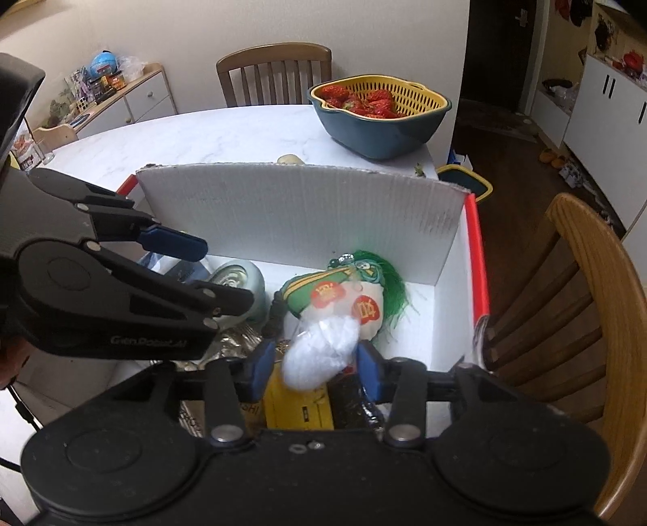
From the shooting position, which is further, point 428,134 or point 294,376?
point 428,134

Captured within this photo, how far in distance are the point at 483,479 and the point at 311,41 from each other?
4.242 ft

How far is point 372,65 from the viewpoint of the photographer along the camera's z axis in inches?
38.07

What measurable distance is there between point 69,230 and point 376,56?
1231 millimetres

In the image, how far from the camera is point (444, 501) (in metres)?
0.04

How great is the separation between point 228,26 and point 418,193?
124.2 centimetres

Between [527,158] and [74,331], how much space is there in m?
2.49

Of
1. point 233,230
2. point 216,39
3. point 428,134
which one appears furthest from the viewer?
point 216,39

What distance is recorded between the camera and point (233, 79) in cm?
100.6

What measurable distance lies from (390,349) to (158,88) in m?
1.43

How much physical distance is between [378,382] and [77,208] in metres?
0.16

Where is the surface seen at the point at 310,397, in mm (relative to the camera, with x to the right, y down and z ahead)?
(-4, 73, 172)

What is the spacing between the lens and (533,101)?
1.88 metres

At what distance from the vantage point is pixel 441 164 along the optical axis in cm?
129.8

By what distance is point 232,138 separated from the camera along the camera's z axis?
0.46m

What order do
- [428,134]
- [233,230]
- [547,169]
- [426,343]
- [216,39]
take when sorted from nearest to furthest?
[426,343], [233,230], [428,134], [216,39], [547,169]

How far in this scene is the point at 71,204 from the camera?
0.372 ft

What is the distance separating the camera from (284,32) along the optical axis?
891 mm

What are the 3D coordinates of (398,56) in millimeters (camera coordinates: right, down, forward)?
(319, -857, 916)

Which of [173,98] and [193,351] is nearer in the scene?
[193,351]

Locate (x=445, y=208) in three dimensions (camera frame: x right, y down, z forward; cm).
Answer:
(8.9, -4.7, 19.2)

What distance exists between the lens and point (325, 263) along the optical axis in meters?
0.27

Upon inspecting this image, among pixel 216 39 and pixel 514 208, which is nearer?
pixel 216 39
